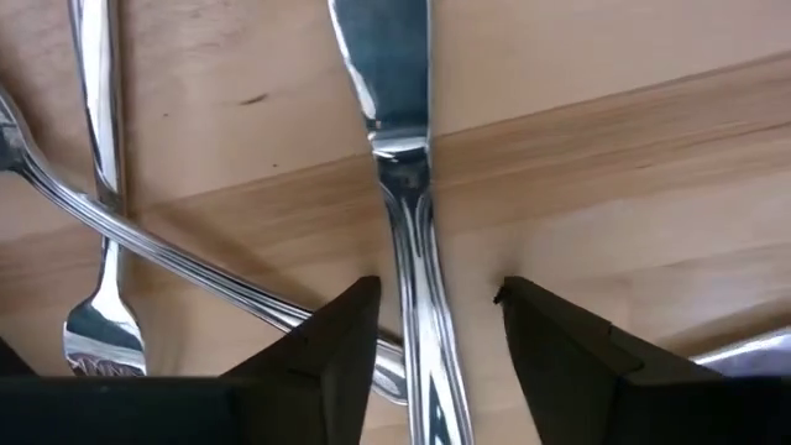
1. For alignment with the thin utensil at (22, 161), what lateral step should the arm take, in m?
left 0.088 m
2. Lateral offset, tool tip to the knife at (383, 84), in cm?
left 1.3 cm
